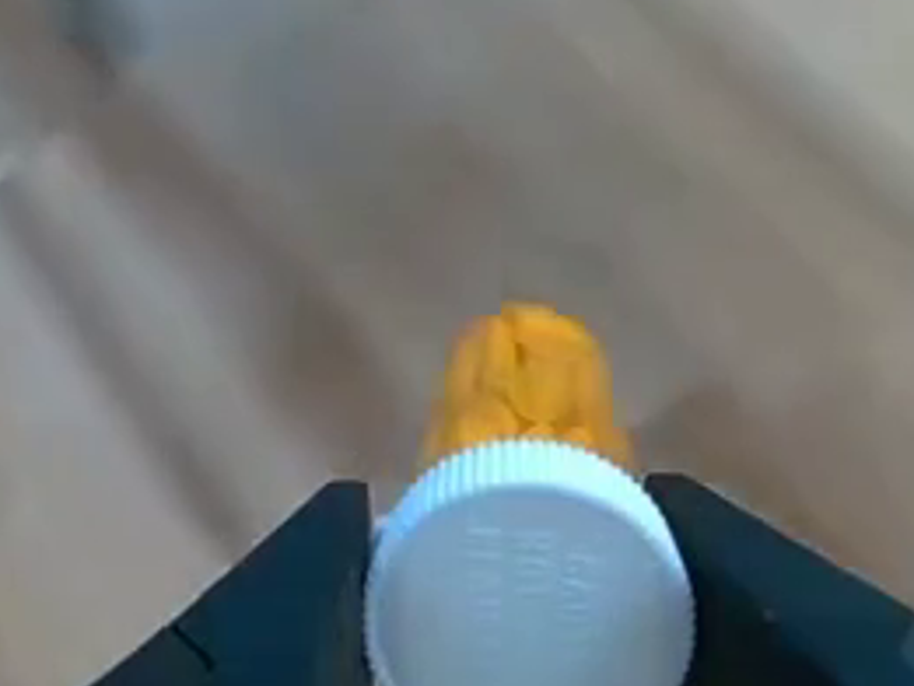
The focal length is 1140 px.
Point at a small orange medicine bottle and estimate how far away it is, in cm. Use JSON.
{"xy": [527, 383], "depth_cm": 13.3}
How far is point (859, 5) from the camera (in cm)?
38.5
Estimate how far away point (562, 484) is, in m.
0.085
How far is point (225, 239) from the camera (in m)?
0.433
